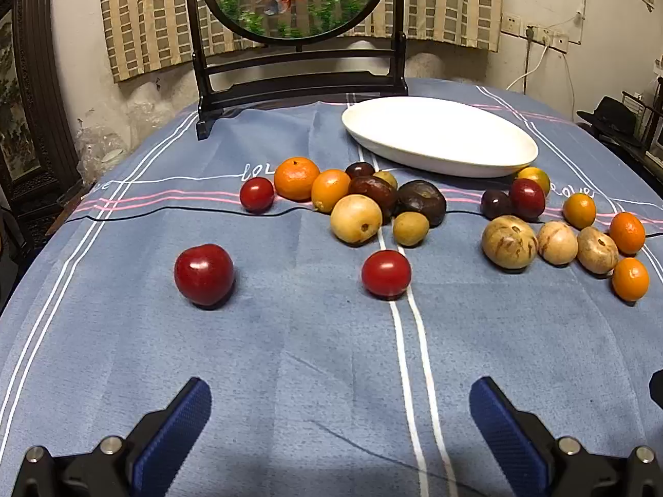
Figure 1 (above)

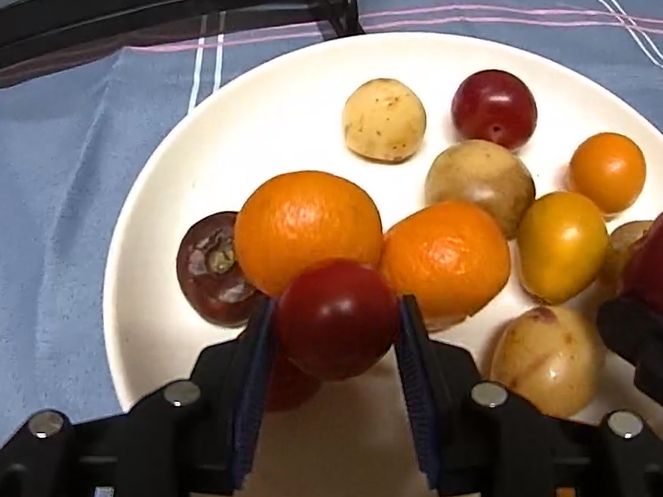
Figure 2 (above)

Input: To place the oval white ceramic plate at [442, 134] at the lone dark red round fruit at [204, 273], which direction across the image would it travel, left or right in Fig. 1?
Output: Left
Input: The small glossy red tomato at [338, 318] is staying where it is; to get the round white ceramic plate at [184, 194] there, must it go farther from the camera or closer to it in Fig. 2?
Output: Closer
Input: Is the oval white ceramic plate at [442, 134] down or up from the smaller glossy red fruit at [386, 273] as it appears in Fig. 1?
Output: Up
